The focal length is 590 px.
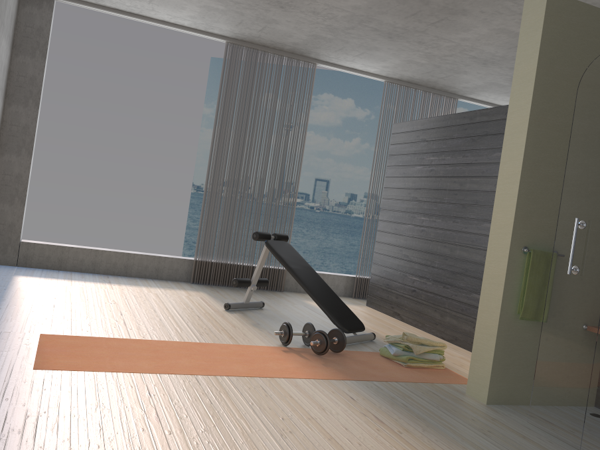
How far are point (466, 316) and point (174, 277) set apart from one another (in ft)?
10.5

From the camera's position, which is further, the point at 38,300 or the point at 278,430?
the point at 38,300

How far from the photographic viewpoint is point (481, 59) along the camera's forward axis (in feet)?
19.4

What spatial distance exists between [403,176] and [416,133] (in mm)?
494

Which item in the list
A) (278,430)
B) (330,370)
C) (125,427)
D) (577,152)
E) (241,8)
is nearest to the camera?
(125,427)

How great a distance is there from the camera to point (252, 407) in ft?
9.57

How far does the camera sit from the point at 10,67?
5829 mm

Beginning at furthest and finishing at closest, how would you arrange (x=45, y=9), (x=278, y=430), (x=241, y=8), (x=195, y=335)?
(x=45, y=9)
(x=241, y=8)
(x=195, y=335)
(x=278, y=430)

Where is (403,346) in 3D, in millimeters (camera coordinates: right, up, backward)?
(735, -862, -4213)

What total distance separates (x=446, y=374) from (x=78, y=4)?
498cm

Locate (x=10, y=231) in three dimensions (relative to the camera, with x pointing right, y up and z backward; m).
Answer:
(-2.92, -0.06, -5.95)

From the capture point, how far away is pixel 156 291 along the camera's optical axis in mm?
5793

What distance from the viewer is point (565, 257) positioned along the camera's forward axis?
10.4ft

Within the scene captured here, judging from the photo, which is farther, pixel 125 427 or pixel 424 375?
pixel 424 375

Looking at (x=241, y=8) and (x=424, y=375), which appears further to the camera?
(x=241, y=8)

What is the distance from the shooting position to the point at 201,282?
6.62m

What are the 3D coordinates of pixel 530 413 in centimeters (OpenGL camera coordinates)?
(127, -104, -327)

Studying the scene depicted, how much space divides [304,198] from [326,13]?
3124cm

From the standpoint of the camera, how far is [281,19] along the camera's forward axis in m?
5.58

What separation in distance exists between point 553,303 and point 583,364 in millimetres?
355

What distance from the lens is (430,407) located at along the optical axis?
335 centimetres

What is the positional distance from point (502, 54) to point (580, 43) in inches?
83.4

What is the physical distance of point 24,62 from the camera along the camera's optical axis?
231 inches
